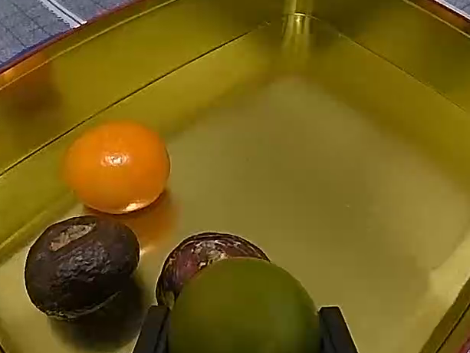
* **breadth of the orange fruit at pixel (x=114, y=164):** 37 mm.
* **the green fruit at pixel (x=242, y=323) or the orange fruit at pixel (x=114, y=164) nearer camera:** The green fruit.
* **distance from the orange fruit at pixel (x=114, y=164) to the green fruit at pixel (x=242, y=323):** 88 mm.
